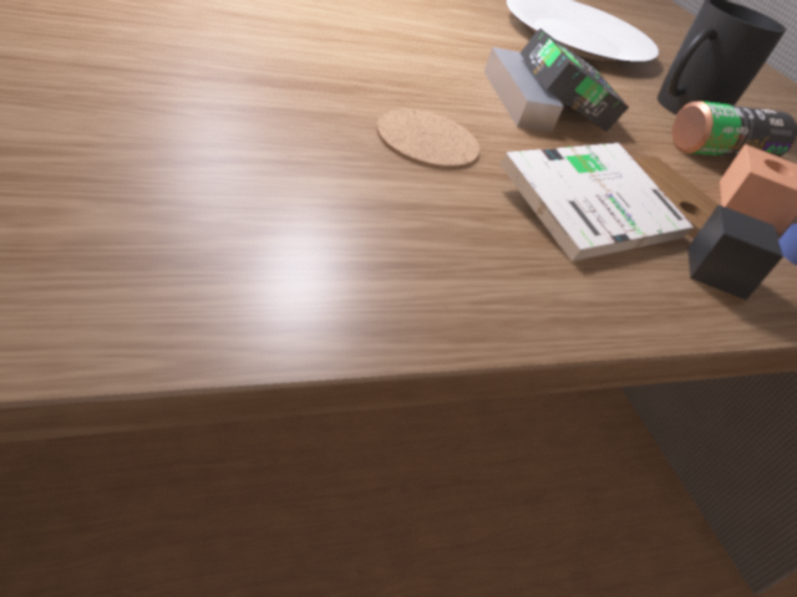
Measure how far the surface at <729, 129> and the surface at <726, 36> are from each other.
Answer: around 122 mm
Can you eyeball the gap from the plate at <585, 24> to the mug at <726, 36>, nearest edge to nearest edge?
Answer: around 46 mm
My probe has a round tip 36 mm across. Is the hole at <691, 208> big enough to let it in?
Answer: no
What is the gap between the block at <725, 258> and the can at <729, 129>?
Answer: around 183 mm
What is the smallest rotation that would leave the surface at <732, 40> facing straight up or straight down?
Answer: around 89°
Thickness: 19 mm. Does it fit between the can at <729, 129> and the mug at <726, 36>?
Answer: yes
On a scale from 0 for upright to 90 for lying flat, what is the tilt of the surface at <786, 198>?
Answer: around 0°
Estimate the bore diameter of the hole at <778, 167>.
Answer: around 29 mm
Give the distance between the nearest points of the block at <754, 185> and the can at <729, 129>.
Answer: around 34 mm
